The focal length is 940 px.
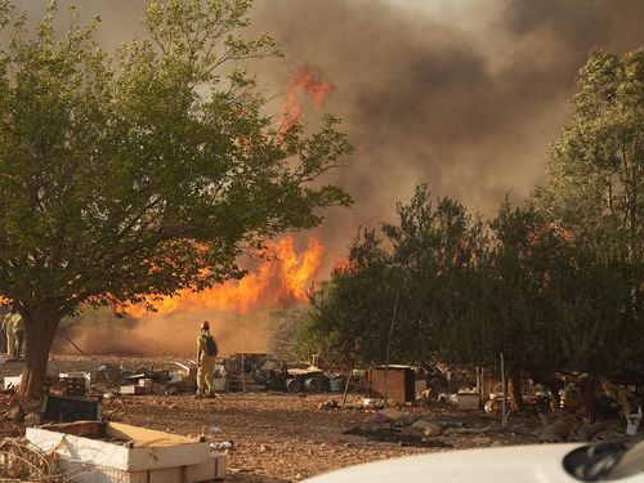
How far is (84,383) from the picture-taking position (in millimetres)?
19038

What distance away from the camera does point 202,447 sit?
9.52 m

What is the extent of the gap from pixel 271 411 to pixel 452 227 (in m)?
6.25

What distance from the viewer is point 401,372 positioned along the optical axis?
68.8 ft

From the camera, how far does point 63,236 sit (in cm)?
1682

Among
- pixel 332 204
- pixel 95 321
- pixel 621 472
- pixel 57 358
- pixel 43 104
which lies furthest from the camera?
pixel 95 321

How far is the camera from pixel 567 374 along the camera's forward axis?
1912cm

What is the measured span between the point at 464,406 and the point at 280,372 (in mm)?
6984

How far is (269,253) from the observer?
44034 millimetres

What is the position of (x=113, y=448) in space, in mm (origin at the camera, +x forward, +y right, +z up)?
(9026, -2005, -2000)

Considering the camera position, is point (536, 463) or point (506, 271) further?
point (506, 271)

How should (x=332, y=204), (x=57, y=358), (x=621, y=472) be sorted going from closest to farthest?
(x=621, y=472), (x=332, y=204), (x=57, y=358)

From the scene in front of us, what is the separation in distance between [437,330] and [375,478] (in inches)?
680

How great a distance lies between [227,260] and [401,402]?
5.39m

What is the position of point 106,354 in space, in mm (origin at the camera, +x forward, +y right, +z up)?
(42201, -9728, -5113)

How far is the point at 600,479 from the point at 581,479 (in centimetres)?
6

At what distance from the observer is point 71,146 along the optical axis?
57.4 ft

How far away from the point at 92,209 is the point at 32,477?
28.6 ft

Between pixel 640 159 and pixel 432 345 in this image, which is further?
pixel 640 159

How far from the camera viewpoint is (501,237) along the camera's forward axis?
69.5 ft

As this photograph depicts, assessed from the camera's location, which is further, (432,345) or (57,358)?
(57,358)

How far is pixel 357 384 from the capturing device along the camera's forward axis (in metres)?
26.2

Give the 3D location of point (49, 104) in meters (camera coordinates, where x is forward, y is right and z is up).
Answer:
(16.72, -4.88, 2.45)
